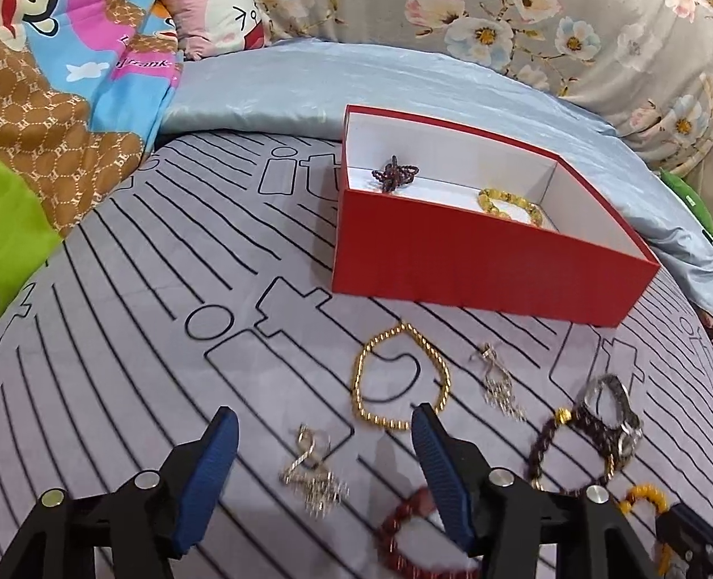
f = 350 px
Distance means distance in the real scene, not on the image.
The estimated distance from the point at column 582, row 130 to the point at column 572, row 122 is 4.2 cm.
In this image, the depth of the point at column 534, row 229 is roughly 16.3 cm.
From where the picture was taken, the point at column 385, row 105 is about 41.2 cm away.
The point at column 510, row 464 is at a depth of 13.9 cm.
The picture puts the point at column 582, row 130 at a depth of 79.1 cm.
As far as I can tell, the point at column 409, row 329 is 18.4 cm from the camera.
